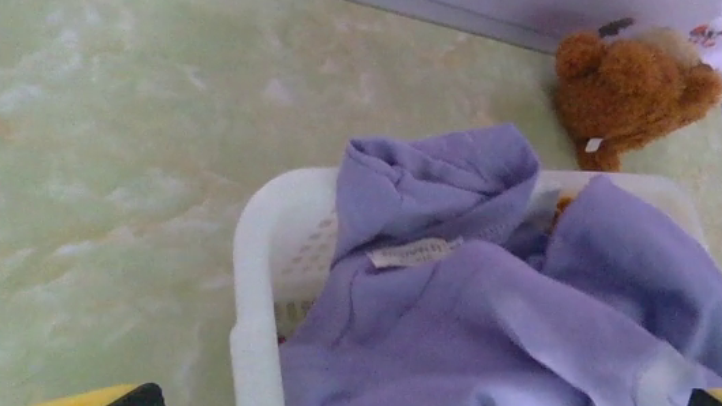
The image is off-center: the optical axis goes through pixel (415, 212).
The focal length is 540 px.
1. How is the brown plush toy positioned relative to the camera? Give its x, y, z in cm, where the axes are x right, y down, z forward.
[17.8, -10.2, 44.6]
